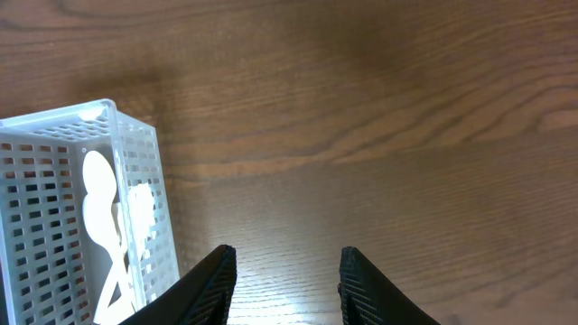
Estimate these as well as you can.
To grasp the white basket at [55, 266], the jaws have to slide left.
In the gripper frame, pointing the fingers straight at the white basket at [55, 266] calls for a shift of 238 mm left and 151 mm down.
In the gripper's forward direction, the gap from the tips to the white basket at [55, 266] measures 152 mm.
